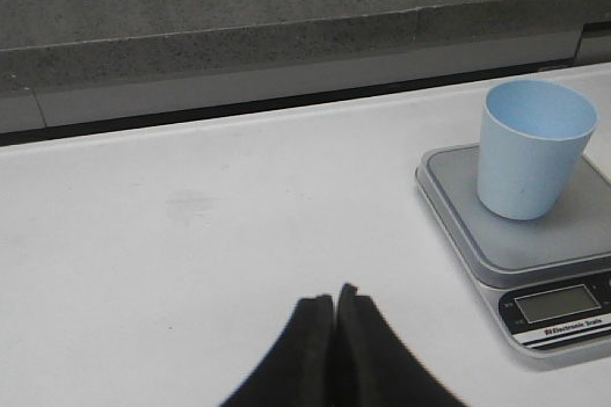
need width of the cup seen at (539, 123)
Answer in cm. I'd estimate 6.4 cm.
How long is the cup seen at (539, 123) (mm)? 102 mm, roughly.
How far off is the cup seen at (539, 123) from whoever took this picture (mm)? Estimated at 427 mm.
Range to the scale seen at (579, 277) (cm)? It's roughly 40.7 cm from the lens.
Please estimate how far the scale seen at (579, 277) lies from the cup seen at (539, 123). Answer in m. I'd say 0.116 m.
